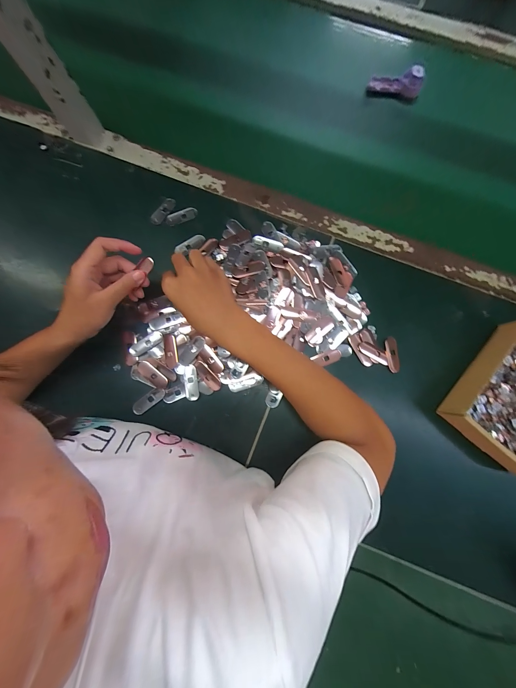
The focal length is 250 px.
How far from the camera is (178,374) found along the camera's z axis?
0.36m

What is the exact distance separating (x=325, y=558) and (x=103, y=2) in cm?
99.9

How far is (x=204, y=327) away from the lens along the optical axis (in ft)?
1.00

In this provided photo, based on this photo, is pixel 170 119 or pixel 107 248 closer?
pixel 107 248

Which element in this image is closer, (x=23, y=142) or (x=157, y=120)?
(x=23, y=142)

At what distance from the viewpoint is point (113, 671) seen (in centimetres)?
11.6

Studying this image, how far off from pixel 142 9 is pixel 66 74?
13.23 inches

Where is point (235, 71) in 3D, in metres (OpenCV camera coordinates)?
(-0.044, -0.547, 0.503)

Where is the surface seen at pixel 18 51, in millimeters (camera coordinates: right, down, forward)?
(-286, -349, 300)

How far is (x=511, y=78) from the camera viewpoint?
1.562 ft

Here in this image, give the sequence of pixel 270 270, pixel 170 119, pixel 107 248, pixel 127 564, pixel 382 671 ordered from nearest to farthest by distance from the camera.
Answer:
pixel 127 564 → pixel 107 248 → pixel 270 270 → pixel 170 119 → pixel 382 671

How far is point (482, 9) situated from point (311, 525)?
3.765 ft

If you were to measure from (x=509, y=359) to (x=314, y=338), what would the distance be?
0.931 ft

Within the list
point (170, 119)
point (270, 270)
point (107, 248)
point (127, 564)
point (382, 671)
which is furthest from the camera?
point (382, 671)

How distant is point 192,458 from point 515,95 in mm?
854

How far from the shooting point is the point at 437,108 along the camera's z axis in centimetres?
48.2

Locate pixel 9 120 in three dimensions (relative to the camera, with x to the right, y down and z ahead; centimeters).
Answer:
(-41.7, -37.5, 42.1)

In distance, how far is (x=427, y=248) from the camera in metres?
0.39

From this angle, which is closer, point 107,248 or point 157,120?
point 107,248

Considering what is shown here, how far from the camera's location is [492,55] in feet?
1.53

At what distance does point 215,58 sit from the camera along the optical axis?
481 millimetres

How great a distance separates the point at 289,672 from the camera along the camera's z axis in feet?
0.41

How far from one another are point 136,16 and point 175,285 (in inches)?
26.45
